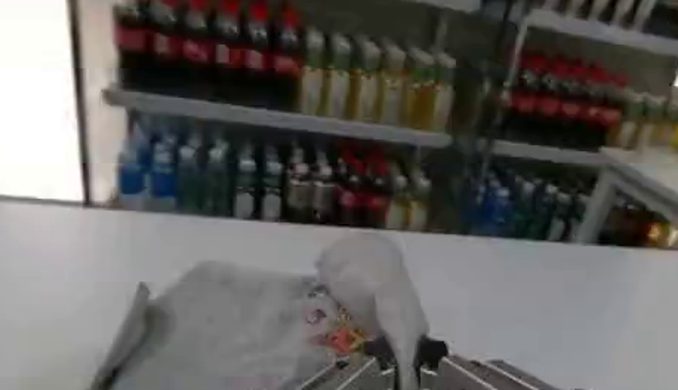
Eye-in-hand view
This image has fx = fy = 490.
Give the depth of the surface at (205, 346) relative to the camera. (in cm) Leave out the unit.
34.2
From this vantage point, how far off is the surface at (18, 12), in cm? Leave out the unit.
171.1
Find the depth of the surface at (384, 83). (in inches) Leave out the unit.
51.7
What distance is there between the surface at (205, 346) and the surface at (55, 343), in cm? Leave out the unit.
10.8
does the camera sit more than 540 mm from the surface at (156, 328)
No
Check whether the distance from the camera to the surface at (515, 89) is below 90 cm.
No
